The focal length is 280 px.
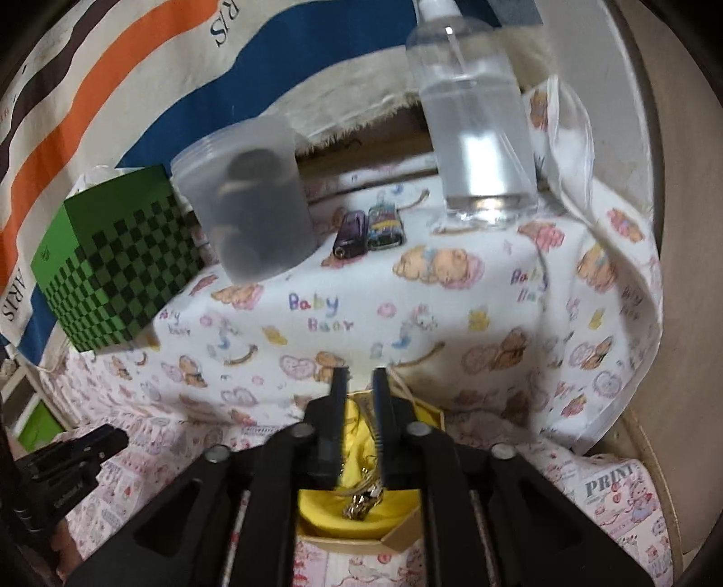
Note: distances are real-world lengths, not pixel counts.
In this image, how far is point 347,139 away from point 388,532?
1.203ft

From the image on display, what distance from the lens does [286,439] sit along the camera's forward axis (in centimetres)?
7.2

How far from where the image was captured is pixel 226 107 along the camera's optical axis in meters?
0.187

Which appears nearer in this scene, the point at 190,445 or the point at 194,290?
the point at 194,290

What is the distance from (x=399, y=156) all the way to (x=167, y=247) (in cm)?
24.1

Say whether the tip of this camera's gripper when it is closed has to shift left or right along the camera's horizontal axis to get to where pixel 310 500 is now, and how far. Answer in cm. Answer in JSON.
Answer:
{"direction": "left", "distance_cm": 3.3}

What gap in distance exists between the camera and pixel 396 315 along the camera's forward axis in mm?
158

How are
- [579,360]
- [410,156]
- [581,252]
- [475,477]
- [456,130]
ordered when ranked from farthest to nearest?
1. [410,156]
2. [579,360]
3. [456,130]
4. [581,252]
5. [475,477]

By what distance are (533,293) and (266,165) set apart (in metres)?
0.187

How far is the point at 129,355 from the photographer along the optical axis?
21.5 centimetres

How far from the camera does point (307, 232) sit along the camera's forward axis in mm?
192

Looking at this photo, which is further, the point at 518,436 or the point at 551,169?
the point at 518,436

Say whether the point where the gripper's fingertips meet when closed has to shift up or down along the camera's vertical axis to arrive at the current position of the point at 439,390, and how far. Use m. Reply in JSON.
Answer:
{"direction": "down", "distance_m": 0.026}

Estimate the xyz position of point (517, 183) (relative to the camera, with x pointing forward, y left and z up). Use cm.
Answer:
(15.5, -10.9, 8.4)

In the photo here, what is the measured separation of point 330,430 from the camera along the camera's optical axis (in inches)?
3.14

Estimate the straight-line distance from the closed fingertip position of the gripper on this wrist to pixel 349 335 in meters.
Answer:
0.042

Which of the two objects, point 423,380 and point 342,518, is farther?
point 423,380

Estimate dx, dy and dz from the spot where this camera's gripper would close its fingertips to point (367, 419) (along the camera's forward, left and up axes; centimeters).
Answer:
(7.2, -0.5, -5.2)

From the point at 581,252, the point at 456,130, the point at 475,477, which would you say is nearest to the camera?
the point at 475,477

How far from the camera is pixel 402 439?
0.250ft

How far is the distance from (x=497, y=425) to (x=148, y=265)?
333 mm

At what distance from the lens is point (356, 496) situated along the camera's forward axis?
0.490 feet

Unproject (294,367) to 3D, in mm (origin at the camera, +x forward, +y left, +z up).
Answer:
(201, 49, -47)

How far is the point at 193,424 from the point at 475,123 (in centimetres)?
40.1

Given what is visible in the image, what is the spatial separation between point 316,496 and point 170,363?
0.568ft

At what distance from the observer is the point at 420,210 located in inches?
8.29

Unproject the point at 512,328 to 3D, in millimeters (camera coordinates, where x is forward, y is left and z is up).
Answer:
(164, -102, -16)
